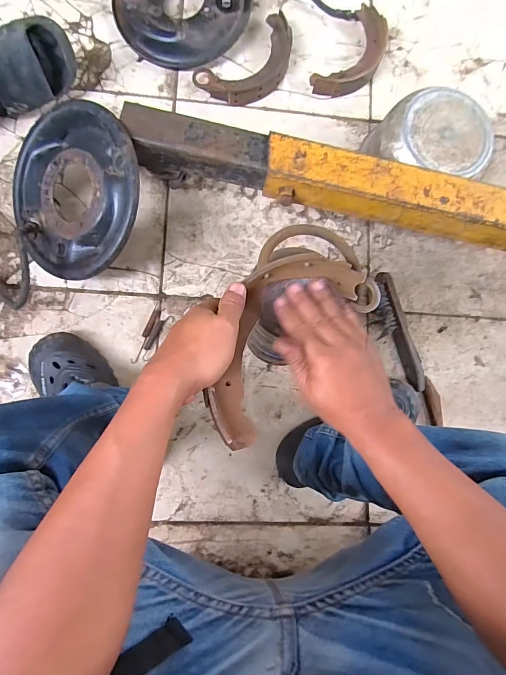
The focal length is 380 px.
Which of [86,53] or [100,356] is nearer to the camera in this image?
[100,356]

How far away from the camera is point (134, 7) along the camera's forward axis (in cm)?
73.2

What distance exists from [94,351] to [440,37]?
3.176 ft

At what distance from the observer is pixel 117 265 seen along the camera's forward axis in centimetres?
70.4

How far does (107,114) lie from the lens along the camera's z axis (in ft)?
1.860

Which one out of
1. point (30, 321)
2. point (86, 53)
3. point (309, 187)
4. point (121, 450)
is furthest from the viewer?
point (86, 53)

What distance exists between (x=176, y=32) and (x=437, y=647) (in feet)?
3.207

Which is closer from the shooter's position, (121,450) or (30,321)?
(121,450)

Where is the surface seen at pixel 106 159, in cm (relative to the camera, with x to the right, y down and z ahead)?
(-22.8, -27.6, 58.9)

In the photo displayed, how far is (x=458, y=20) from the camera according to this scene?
83.8 cm

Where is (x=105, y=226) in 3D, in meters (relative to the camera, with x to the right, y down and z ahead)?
(-0.238, -0.179, 0.608)

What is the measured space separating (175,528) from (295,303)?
0.495 metres

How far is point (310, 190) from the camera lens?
0.608m

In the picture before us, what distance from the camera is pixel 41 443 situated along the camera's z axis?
1.151 ft

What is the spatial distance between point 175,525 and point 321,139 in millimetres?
798

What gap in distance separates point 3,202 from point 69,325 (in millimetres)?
264

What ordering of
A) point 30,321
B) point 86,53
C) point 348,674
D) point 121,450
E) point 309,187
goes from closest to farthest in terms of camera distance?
point 121,450, point 348,674, point 309,187, point 30,321, point 86,53

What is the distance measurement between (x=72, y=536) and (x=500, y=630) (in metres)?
0.290

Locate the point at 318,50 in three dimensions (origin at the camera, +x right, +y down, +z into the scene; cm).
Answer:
(13.6, -59.8, 79.8)

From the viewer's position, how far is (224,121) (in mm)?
758

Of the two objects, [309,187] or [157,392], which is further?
[309,187]

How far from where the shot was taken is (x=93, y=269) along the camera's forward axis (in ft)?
1.963

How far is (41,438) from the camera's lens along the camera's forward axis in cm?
35.9
